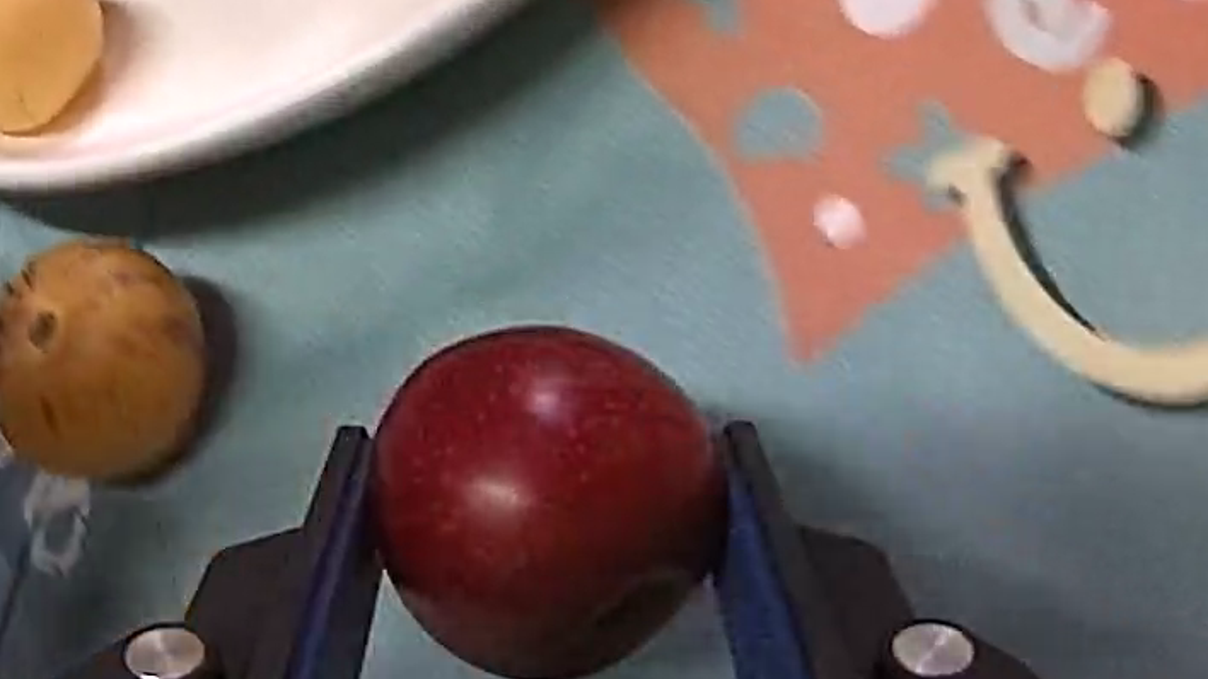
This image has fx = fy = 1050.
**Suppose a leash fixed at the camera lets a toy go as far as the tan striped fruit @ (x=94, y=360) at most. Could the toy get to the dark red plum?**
yes

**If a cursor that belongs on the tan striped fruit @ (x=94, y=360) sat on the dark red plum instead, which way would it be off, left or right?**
right

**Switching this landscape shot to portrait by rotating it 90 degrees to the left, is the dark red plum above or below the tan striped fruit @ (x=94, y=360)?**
above

